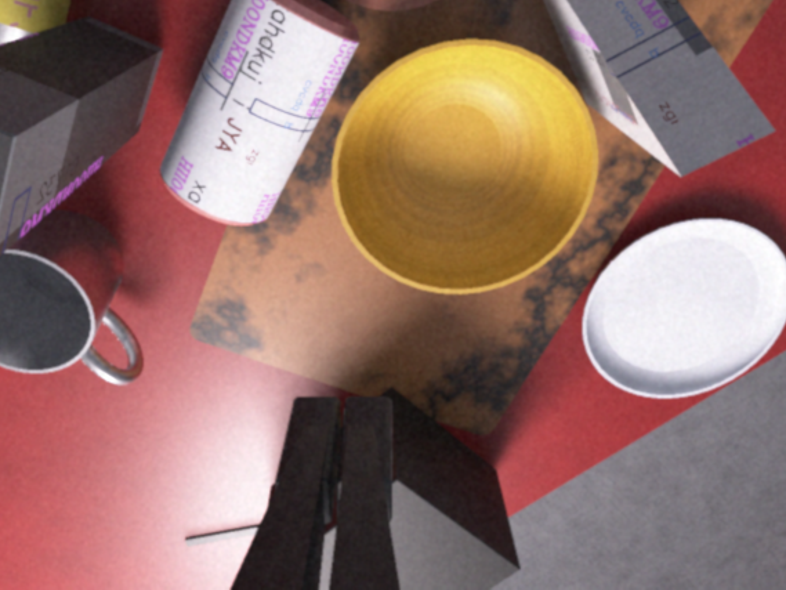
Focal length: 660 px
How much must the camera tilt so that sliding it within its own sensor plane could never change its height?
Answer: approx. 30 degrees
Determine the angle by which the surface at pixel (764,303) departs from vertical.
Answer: approx. 73 degrees
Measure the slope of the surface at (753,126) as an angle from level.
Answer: approx. 48 degrees
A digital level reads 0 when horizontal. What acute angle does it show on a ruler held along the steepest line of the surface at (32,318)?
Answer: approx. 85 degrees
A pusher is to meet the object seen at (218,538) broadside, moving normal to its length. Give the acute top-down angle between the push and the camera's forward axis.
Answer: approx. 12 degrees
